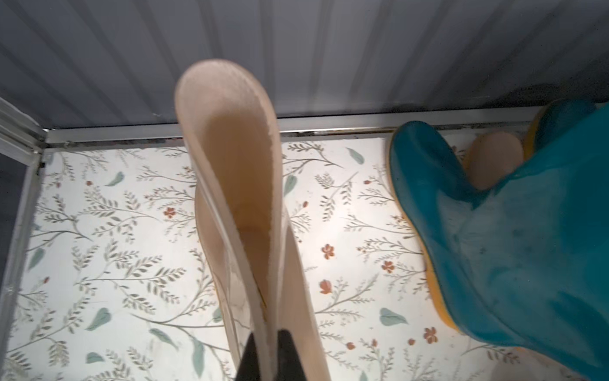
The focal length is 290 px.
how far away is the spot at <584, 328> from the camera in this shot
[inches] Depth: 7.9 in.
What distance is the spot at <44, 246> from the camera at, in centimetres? The depth is 34.3 cm.
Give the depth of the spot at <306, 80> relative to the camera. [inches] I'd estimate 14.6 in.
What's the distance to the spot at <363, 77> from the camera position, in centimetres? The camera is 37.5 cm from the spot at <363, 77>.
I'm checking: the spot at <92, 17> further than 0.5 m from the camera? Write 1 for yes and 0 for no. 0
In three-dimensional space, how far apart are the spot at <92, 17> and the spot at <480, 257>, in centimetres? approx 40.3 cm
